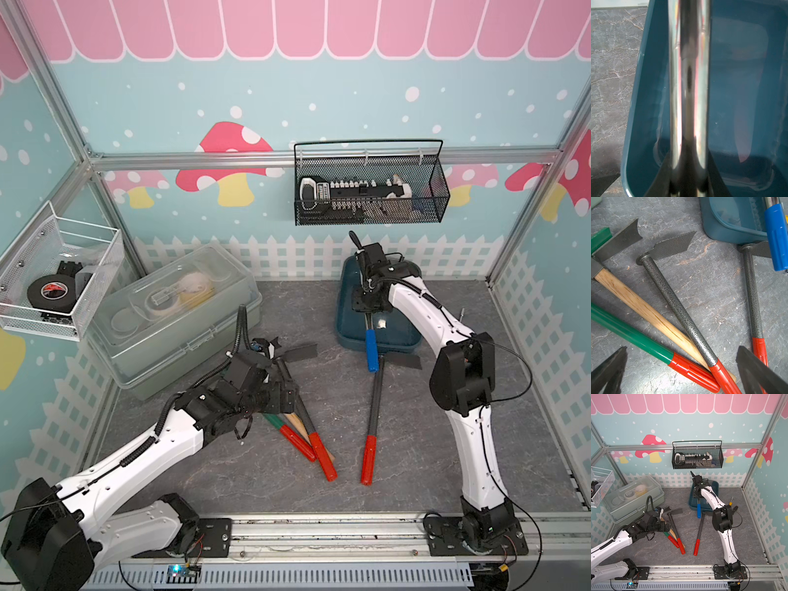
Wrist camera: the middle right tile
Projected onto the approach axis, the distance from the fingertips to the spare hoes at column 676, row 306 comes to 4 inches.
